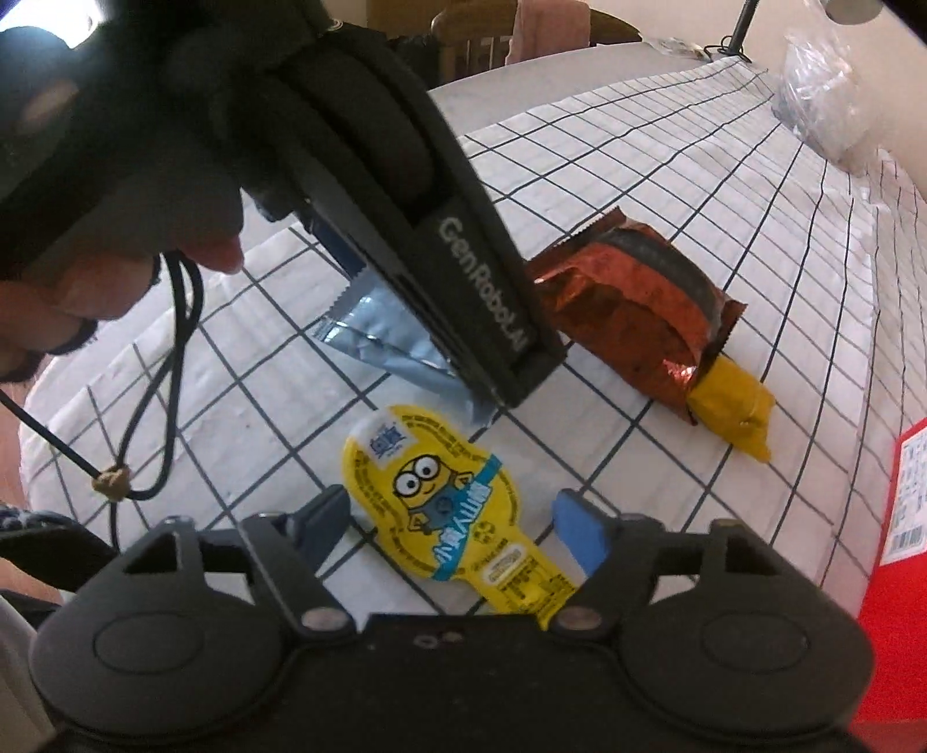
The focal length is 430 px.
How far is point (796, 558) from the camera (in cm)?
15.3
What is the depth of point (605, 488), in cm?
17.0
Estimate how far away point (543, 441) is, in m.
0.178
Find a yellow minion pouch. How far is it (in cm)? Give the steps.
Position in the image: (446, 504)
Endpoints: (391, 559), (514, 485)
Span in pixels = √((514 − 391)² + (559 − 485)²) = 144 px
Actual span ≈ 5.3 cm
Distance from the camera = focal length × actual span ÷ span in pixels = 430 × 5.3 ÷ 144 = 15.8 cm
